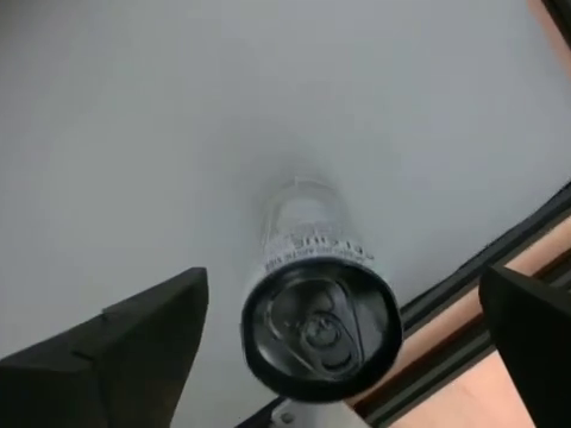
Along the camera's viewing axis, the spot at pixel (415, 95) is 24.4 cm out.
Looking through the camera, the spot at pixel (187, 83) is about 24.7 cm away.
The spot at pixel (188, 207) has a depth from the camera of 26.7 cm.
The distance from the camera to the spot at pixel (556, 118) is 24.4 cm.
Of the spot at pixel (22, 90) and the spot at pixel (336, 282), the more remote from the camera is the spot at pixel (22, 90).
